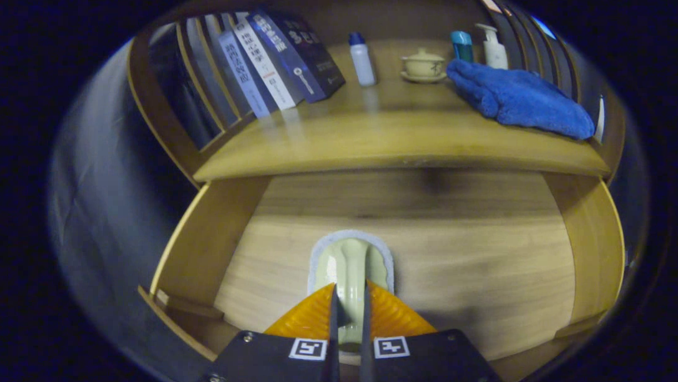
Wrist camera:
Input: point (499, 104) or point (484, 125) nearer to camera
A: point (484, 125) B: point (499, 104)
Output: B
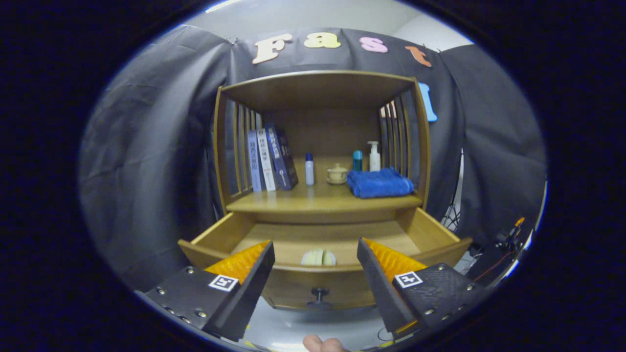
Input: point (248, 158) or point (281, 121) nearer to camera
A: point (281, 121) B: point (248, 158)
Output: B
